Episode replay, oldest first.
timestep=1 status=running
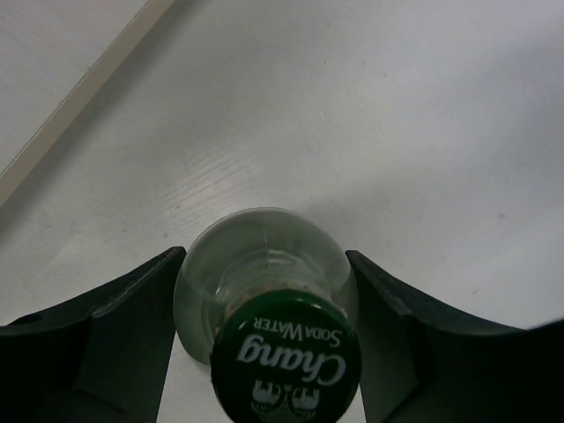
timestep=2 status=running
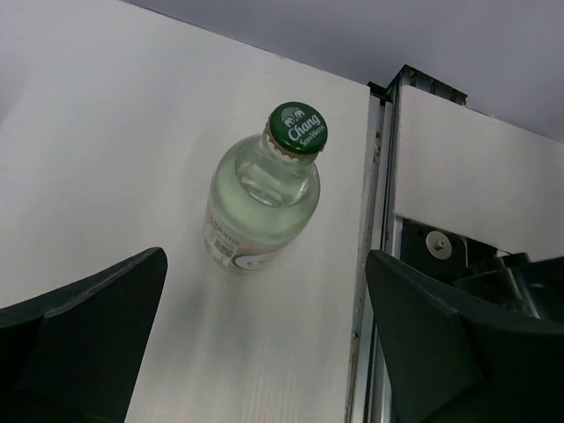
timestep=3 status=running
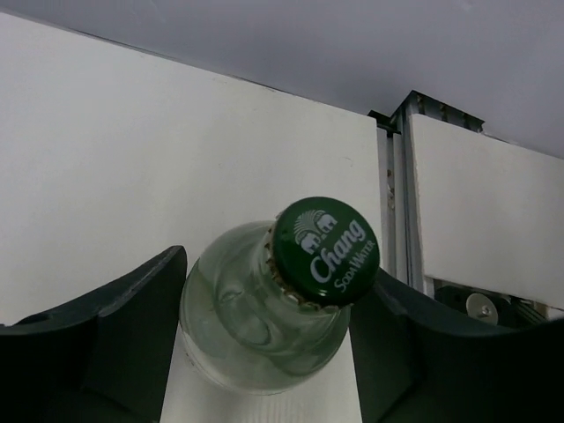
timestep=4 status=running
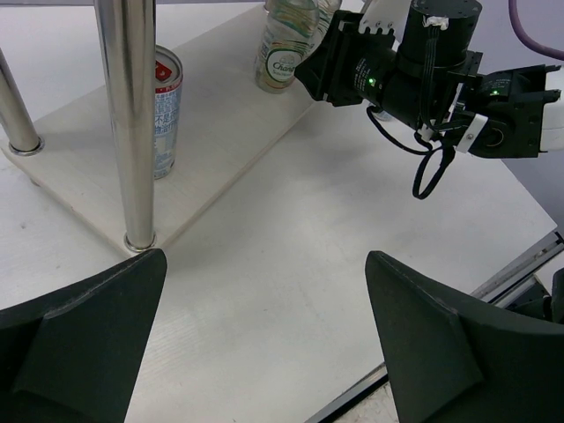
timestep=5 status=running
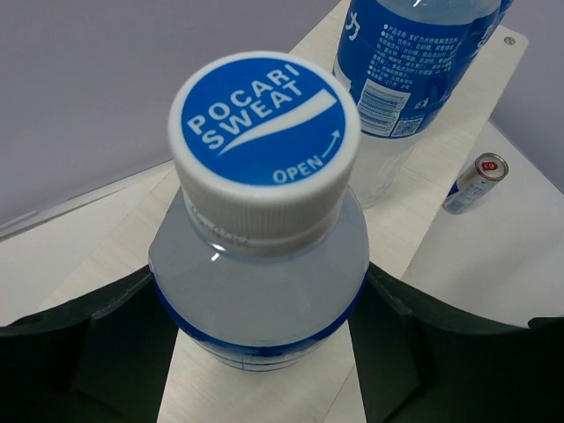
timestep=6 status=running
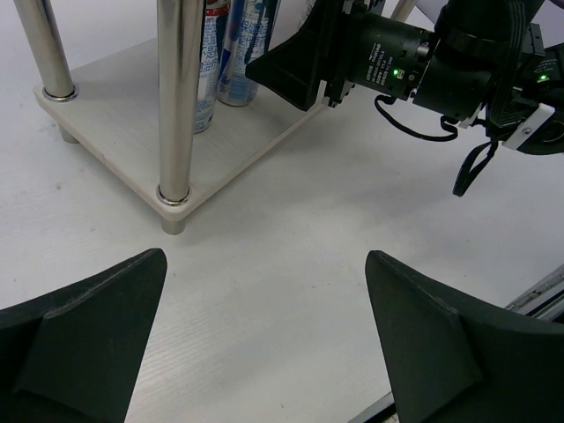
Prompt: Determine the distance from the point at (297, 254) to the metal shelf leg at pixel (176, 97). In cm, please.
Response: Roughly 22.7 centimetres.

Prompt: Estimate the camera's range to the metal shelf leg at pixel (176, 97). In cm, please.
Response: Roughly 20.1 centimetres.

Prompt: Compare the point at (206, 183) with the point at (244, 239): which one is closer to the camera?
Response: The point at (206, 183).

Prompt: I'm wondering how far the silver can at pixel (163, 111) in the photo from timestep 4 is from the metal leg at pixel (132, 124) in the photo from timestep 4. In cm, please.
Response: Roughly 12.9 centimetres.

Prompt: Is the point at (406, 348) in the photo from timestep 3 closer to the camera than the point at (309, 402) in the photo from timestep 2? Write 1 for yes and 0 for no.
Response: 1

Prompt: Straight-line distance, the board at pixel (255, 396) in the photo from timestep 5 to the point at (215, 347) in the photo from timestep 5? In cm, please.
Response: Roughly 14.2 centimetres.

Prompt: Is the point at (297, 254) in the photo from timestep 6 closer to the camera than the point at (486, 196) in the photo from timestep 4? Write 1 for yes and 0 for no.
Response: 1

